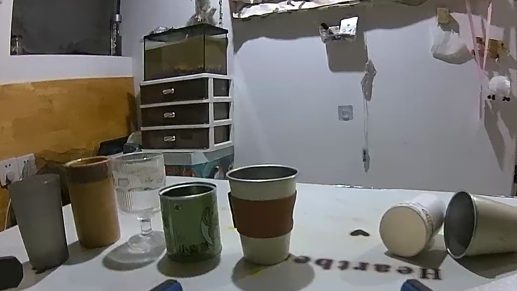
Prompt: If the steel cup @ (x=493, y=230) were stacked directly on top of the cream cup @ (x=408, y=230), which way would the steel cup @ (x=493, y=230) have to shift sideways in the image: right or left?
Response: left

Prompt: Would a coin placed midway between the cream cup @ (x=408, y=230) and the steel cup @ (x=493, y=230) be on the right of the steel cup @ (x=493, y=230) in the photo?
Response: no

